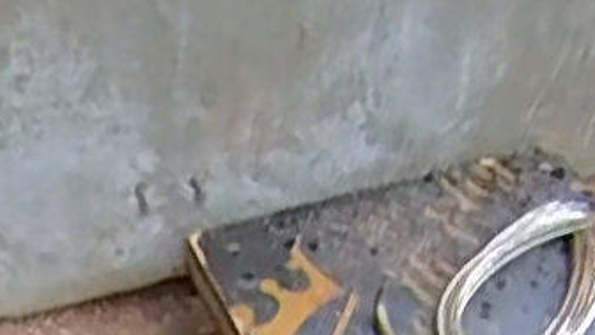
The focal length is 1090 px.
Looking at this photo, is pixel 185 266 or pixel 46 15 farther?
pixel 185 266

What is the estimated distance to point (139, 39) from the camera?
678 millimetres

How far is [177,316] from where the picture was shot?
0.828 m

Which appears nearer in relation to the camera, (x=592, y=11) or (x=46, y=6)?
(x=46, y=6)

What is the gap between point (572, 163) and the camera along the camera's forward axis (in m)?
0.898

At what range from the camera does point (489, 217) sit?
81.0 cm

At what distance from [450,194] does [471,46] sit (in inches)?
4.28

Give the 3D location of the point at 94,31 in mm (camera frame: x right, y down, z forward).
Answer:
(-124, -83, 664)

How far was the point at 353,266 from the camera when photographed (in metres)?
0.754

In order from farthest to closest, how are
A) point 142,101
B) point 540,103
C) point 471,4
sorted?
point 540,103 > point 471,4 > point 142,101

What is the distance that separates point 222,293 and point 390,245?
0.423 feet

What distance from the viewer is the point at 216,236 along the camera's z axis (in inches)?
30.16

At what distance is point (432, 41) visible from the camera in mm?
779

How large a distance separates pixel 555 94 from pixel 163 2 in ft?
1.129

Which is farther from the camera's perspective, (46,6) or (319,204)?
(319,204)

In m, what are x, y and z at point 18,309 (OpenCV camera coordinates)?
(-0.201, 0.102, 0.774)

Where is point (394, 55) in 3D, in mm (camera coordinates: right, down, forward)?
(67, -78, 771)

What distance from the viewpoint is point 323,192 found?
32.27 inches

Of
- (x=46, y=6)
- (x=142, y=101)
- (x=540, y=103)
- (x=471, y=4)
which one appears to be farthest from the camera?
(x=540, y=103)

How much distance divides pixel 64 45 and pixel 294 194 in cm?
22.6

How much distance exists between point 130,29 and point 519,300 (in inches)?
12.50

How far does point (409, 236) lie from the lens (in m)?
0.777

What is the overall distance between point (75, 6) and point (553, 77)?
389mm
